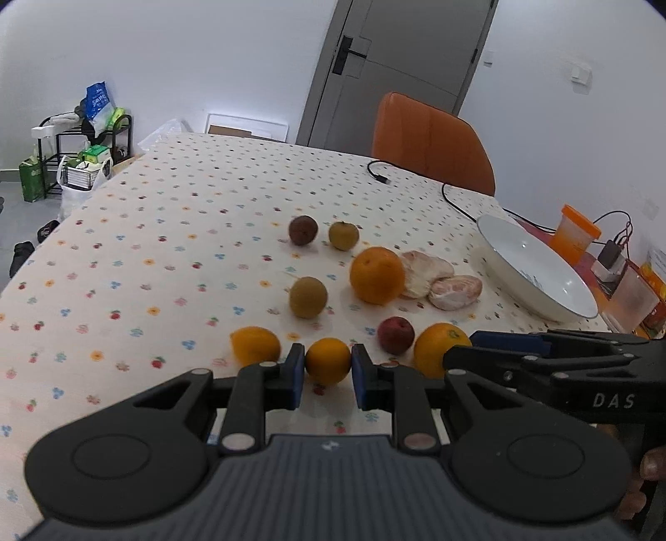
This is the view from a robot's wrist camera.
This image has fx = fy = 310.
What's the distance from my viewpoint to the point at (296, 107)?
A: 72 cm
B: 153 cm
B

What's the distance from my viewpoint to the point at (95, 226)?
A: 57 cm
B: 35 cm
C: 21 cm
C

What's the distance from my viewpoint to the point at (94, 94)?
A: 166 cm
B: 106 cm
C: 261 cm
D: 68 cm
B

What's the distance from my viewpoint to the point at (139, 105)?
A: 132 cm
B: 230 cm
A

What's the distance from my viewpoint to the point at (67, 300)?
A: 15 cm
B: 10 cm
A

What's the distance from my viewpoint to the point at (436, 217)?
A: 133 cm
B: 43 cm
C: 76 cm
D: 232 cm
B

